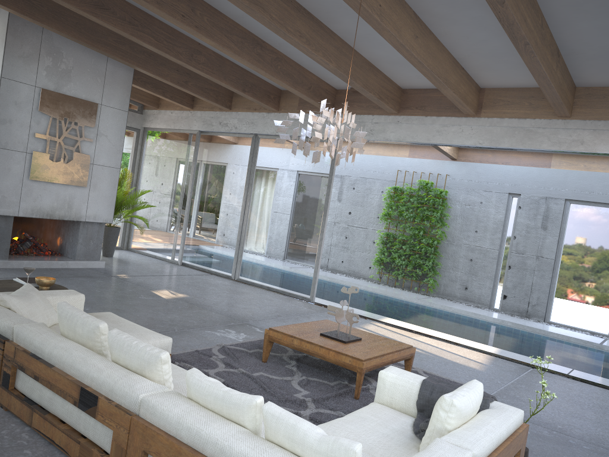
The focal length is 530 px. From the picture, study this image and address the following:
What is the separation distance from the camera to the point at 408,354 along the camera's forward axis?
16.9ft

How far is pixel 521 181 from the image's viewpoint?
10.9 m

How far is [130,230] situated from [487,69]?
8.29 metres

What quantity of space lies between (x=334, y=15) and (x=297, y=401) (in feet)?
13.5

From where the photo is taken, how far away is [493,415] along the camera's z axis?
3093 millimetres

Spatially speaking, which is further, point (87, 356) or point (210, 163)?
point (210, 163)

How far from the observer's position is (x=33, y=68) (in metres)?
7.60

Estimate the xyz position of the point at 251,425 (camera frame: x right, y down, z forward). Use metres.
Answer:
(-0.24, 0.91, 2.42)

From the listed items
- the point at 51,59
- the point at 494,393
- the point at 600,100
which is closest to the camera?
the point at 494,393

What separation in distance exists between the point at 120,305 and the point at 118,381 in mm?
4011

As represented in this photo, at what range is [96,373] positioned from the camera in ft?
9.30

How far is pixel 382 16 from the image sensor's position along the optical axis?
491 centimetres

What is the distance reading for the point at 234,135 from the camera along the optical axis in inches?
397

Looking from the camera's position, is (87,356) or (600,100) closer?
(87,356)

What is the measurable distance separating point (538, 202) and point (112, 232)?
848 cm

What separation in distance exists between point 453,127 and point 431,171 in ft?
15.7

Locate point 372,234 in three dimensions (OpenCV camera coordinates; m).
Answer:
(1.66, 0.15, 12.88)

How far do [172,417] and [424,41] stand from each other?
471 cm

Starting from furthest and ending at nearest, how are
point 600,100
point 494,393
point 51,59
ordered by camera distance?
point 51,59 > point 600,100 > point 494,393

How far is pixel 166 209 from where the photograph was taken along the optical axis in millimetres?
11015

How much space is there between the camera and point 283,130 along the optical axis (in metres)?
4.47

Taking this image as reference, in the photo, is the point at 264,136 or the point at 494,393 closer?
the point at 494,393

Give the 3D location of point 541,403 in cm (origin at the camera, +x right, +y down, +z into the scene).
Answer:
(233, 172, 519)
